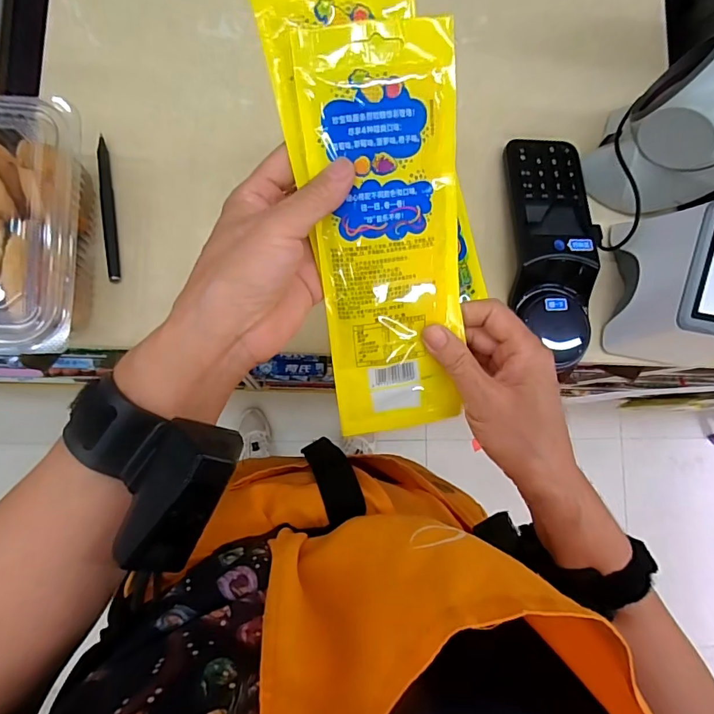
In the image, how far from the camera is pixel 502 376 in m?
0.288

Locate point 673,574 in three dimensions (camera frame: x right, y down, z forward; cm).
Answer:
(99.9, 68.5, 146.1)

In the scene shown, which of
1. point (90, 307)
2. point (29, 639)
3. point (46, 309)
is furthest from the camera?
point (90, 307)

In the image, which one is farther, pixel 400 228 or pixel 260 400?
pixel 260 400

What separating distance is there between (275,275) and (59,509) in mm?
147

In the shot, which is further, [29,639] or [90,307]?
[90,307]

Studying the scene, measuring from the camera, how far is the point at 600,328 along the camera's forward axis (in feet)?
1.442

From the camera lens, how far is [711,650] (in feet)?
4.690

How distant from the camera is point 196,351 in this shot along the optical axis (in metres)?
0.218

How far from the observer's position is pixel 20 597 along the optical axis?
20.8 centimetres

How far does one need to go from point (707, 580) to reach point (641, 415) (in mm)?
563

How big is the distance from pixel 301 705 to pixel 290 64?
284mm

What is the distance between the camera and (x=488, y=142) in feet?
1.462

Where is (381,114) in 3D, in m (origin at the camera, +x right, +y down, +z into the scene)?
(0.013, -0.130, 0.242)

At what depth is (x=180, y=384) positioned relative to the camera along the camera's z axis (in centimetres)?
22.2

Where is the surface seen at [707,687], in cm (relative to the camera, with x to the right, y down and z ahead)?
(20.8, 19.6, 27.6)

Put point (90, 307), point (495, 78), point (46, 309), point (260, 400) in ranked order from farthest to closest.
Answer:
point (260, 400) → point (495, 78) → point (90, 307) → point (46, 309)

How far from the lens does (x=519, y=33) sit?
0.469 meters

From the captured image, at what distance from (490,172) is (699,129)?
163 millimetres

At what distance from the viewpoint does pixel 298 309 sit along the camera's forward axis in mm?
263

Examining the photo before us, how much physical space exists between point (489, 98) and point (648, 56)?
18.6cm

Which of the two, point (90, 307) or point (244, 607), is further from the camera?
point (90, 307)

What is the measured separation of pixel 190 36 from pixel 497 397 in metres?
0.422
